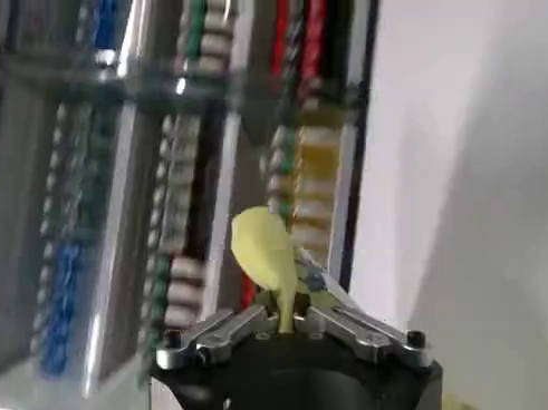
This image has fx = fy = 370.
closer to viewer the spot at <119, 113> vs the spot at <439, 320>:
spot at <439, 320>
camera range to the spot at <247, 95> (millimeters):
1024
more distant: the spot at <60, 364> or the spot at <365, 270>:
spot at <60, 364>
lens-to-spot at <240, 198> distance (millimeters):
1404
